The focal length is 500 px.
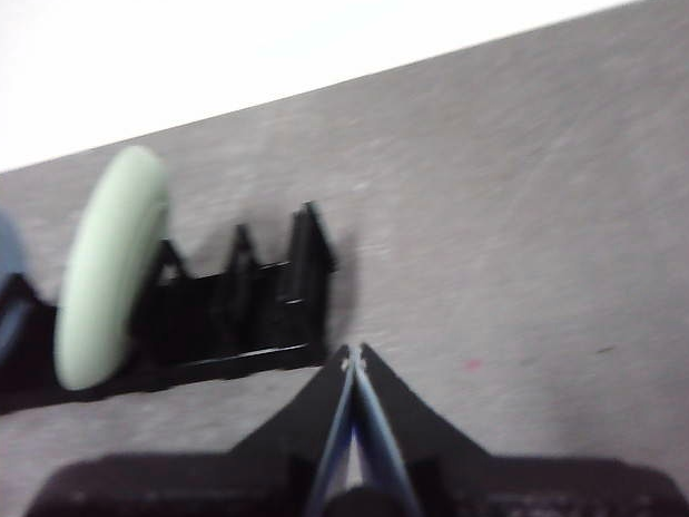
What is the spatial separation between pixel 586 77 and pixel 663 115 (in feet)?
0.392

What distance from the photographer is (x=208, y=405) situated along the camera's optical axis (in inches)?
16.19

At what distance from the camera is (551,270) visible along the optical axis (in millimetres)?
407

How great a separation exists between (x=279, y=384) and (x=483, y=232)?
227mm

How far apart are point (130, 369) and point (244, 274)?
12.4cm

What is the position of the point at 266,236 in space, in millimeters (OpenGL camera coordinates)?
(-86, 24, -555)

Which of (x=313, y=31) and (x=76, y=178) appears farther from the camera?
(x=76, y=178)

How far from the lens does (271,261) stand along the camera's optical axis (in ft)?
1.712

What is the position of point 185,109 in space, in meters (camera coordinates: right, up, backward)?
(-0.258, 0.241, -0.823)

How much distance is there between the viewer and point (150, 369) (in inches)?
16.59

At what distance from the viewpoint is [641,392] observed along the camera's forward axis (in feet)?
1.044

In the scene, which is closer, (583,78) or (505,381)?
(505,381)

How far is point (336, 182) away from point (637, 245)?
320 millimetres

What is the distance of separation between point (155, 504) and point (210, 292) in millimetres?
453

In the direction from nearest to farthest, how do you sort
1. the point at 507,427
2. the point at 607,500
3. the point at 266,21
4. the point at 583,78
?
the point at 607,500
the point at 507,427
the point at 583,78
the point at 266,21

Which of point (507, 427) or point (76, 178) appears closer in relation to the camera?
point (507, 427)

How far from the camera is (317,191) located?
58.8cm

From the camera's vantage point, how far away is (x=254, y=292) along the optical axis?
1.561ft

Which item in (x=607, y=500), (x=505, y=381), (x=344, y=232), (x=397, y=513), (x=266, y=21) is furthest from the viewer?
(x=266, y=21)

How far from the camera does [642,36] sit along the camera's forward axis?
24.43 inches

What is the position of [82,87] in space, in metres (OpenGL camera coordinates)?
(-0.412, 0.270, -0.805)

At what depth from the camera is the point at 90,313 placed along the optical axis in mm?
334

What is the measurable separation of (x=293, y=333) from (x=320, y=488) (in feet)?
1.083
